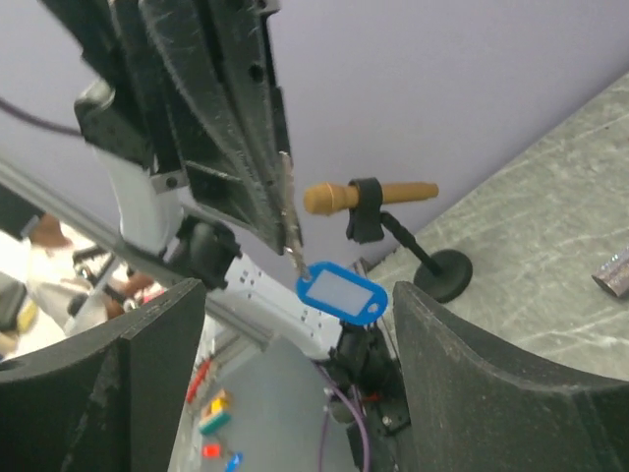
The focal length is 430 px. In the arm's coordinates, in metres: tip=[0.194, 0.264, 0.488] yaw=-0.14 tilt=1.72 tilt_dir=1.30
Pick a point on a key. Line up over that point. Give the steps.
Key: pixel (290, 211)
Spot straight below the gripper: below the picture
Error right in the picture ≈ 0.001 m
Error up in the picture ≈ 0.038 m
Picture right, in the arm's axes = (cos(yaw), sin(yaw)) = (cos(-0.14), sin(-0.14)) = (0.990, -0.140)
Picture up, in the arm's axes = (-sin(yaw), cos(yaw)) = (0.140, 0.990)
Move = error right × picture right + error up × picture up = 0.001 × (0.990, -0.140) + 0.038 × (0.140, 0.990) = (0.006, 0.037) m
Target = tip + move = (0.194, 0.264) + (0.006, 0.037) = (0.200, 0.301) m
Length of the move = √(0.006² + 0.037²) = 0.037 m
Already lined up (within 0.02 m)? 0.037 ≥ 0.02, so no
